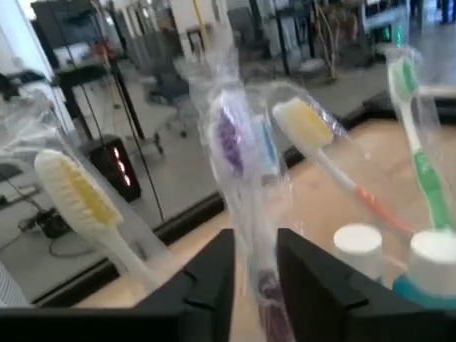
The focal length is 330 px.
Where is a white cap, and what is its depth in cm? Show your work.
Location: (357, 236)
Endpoints: (337, 252), (381, 252)
Apparent size = 381 - 337 = 44 px
Physical size ~ 2.0 cm
Depth = focal length * physical size / apparent size = 330 * 2.0 / 44 = 15.0 cm
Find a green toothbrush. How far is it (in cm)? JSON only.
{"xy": [402, 79], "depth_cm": 20.8}
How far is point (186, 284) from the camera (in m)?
0.067
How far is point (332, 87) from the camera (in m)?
3.719
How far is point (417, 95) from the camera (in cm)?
20.8
